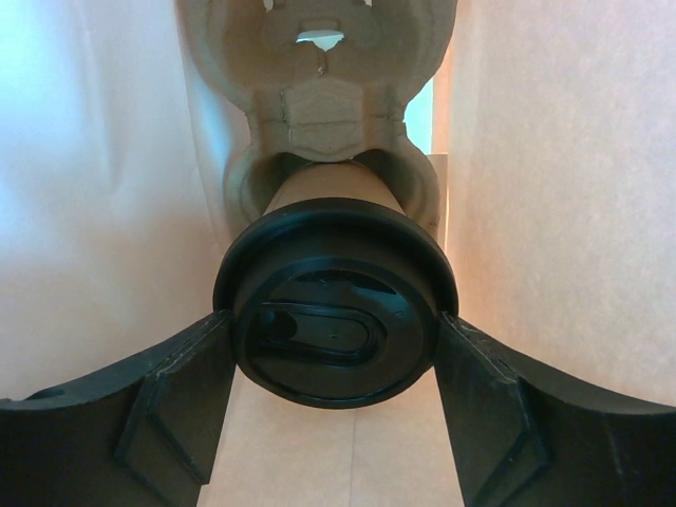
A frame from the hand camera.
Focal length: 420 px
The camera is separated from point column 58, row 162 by 177 mm.
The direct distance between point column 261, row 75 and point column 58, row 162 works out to 100 mm.
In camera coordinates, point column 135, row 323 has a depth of 215 mm.
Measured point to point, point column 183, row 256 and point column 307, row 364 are 116 mm apart.
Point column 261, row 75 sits 206 mm from the camera.
